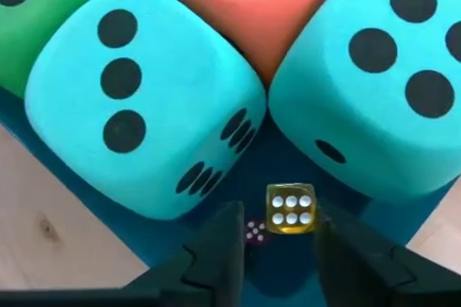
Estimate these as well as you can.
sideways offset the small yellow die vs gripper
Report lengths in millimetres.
right: 2 mm
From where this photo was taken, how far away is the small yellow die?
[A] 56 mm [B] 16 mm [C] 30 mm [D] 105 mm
[D] 105 mm
